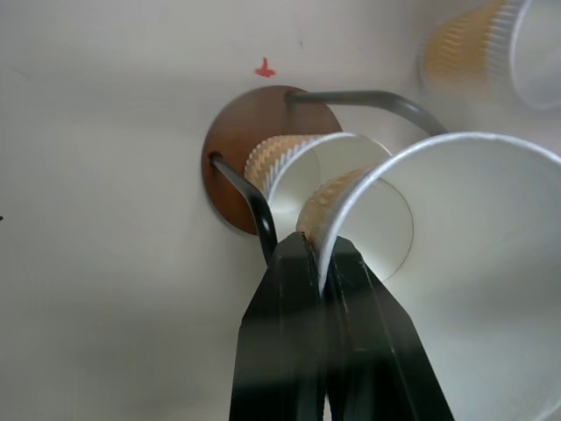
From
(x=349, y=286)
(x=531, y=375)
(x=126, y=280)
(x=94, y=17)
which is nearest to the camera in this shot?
(x=349, y=286)

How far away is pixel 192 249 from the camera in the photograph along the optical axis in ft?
0.818

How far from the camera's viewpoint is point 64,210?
0.710 feet

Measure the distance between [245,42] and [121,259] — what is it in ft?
0.550

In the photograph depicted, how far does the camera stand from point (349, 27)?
24.5cm

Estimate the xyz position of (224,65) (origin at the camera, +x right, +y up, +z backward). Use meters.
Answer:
(-0.034, 0.095, -0.225)

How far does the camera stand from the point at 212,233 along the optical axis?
25.1cm

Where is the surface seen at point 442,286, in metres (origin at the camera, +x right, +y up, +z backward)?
(0.064, -0.029, -0.133)

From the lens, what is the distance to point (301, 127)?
247 millimetres

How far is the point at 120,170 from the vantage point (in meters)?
0.221

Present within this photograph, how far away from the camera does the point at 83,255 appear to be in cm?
22.7

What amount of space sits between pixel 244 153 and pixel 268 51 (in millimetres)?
71

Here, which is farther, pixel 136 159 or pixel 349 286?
pixel 136 159

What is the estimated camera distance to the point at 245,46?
227mm

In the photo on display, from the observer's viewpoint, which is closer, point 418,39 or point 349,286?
point 349,286

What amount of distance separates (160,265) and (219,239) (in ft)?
0.148

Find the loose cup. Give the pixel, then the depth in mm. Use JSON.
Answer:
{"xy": [491, 53], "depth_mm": 191}

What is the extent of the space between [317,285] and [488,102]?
7.88 inches
